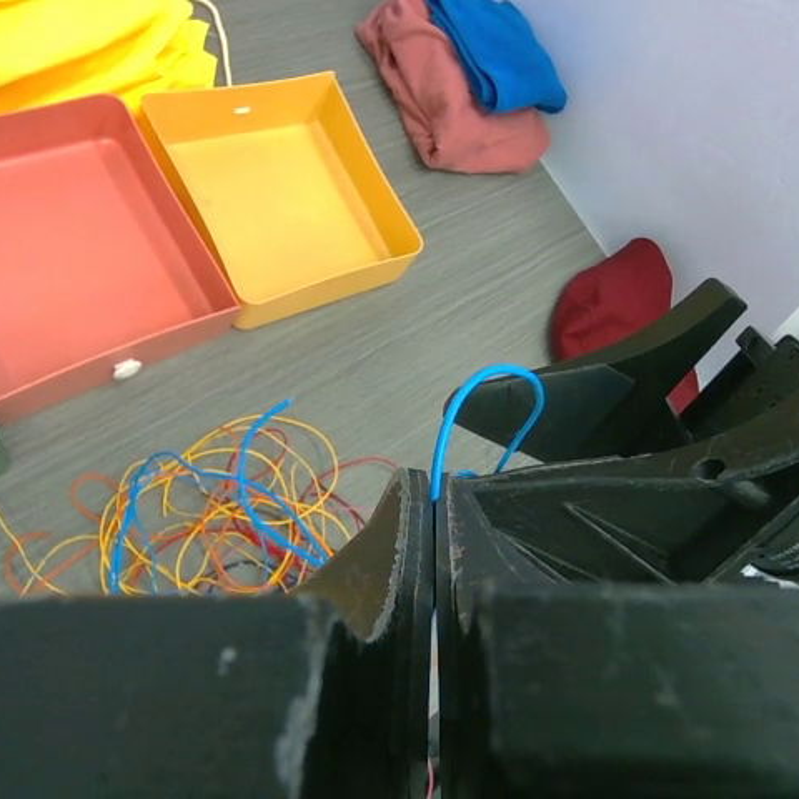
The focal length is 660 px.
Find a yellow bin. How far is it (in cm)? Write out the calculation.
Pixel: (272, 167)
Endpoints: (237, 86), (336, 299)
Size in the image = √((336 - 237)² + (299 - 86)²) = 235 px
Physical size ≈ 20.8 cm
Distance = focal length · physical size / size in the image = 660 · 20.8 / 235 = 58.4 cm
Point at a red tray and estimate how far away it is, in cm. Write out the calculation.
Pixel: (62, 262)
Endpoints: (1, 117), (112, 377)
Size in the image = √((112 - 1)² + (377 - 117)²) = 283 px
Physical size ≈ 20.4 cm
Distance = focal length · physical size / size in the image = 660 · 20.4 / 283 = 47.6 cm
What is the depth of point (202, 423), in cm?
52.6
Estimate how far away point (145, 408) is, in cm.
51.2
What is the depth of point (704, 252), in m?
0.739
